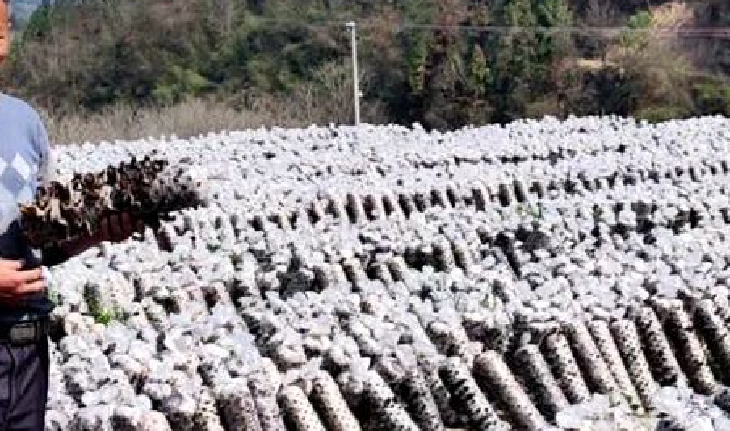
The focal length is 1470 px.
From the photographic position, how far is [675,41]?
5703cm

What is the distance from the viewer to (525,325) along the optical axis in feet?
20.7

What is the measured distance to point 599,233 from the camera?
9.62 meters

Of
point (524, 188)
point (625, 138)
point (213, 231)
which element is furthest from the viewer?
point (625, 138)

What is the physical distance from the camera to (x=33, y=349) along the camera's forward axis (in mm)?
3342

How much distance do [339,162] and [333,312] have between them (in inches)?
315

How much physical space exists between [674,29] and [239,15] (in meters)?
17.8

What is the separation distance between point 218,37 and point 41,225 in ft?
192

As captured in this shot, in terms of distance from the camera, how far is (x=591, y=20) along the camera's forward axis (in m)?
61.1

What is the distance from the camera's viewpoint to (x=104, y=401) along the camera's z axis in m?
4.90

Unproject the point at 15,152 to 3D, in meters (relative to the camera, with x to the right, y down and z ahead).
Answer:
(-0.79, -0.14, 3.27)

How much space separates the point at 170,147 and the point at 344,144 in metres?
1.96

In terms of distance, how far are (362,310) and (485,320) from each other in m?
0.55

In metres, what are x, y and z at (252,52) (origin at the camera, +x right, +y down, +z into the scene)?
(-4.60, -6.67, 60.00)

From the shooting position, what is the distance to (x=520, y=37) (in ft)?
180

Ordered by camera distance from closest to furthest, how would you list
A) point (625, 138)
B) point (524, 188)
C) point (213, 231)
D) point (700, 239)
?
point (700, 239)
point (213, 231)
point (524, 188)
point (625, 138)

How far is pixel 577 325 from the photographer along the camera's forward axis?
6.42 metres

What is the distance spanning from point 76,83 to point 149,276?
51501mm

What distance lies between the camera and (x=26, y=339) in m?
3.29

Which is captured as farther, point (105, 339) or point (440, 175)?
point (440, 175)

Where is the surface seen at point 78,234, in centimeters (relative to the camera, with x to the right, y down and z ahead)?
(-62, 4, 315)

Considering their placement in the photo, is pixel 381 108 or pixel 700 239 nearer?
pixel 700 239

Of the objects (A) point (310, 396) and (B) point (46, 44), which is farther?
(B) point (46, 44)
